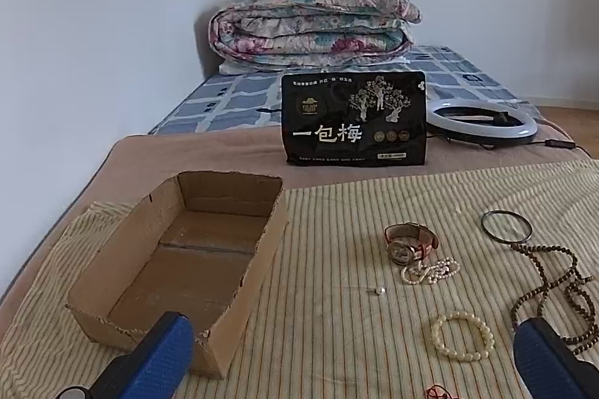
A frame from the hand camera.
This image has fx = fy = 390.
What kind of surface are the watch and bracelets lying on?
A striped cloth
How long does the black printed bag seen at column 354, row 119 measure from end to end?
About 23.5 centimetres.
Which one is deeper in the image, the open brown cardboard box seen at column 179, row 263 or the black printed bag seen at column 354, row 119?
The black printed bag is farther.
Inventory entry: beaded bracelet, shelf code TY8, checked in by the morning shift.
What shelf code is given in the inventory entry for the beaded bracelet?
TY8
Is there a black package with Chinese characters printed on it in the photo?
Yes, there is
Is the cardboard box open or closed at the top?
The cardboard box is open at the top.
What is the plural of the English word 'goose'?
Geese
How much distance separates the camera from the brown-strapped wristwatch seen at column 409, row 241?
Estimated at 45.9 centimetres.
